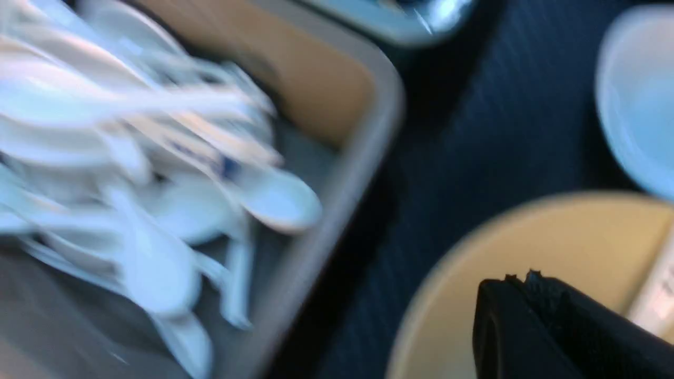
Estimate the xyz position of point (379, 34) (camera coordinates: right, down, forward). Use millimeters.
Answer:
(24, -96, 283)

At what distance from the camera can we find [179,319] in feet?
0.930

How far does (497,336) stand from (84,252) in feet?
0.895

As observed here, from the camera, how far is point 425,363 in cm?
22.6

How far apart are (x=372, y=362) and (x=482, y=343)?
0.195 metres

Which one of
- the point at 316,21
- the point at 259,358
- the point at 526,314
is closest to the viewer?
the point at 526,314

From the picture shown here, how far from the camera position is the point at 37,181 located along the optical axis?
297mm

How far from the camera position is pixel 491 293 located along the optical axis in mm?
109

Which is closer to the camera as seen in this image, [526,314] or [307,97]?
[526,314]

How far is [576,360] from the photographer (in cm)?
9.0

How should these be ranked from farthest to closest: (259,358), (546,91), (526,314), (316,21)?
(546,91), (316,21), (259,358), (526,314)

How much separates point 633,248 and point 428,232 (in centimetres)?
11.7

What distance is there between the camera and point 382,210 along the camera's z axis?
32.5 cm

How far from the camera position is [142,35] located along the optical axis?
0.332m

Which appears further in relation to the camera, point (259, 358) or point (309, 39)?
point (309, 39)

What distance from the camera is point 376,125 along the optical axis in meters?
0.246

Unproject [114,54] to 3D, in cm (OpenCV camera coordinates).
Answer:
(-14.4, -9.0, 30.5)

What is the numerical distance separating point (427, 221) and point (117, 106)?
207 millimetres

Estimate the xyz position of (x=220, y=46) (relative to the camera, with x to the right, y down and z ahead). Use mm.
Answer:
(-81, -102, 326)

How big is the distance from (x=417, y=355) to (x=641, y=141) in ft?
0.713

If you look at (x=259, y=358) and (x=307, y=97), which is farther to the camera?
(x=307, y=97)

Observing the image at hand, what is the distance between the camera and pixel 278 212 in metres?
0.275

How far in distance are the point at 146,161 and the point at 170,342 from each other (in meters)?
0.111
